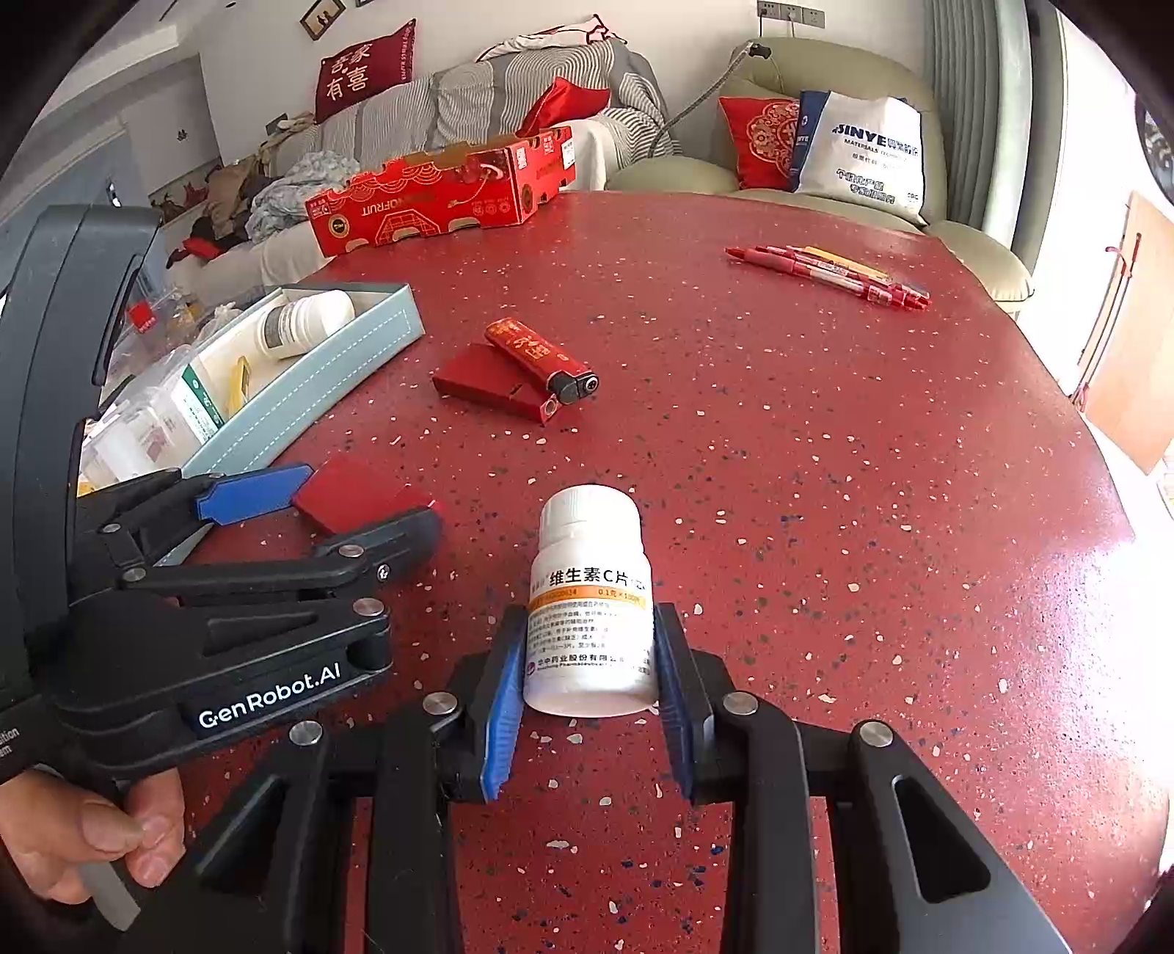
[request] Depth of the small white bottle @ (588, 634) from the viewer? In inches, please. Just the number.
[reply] 3.7
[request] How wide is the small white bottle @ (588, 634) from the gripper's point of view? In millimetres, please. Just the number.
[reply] 29
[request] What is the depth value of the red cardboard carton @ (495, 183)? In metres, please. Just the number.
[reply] 0.369
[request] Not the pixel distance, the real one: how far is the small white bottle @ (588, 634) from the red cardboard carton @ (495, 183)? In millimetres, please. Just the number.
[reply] 457
